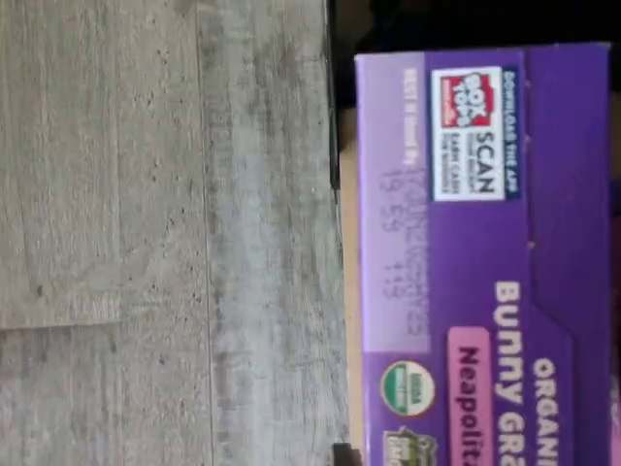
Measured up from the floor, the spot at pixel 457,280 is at twenty-seven centimetres.
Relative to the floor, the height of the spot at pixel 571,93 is twenty-eight centimetres.
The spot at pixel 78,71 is zero centimetres above the floor.
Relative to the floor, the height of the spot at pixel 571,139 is twenty-eight centimetres.
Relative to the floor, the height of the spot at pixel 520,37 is fourteen centimetres.
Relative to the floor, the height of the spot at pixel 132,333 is zero centimetres.
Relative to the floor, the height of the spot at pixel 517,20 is fourteen centimetres.
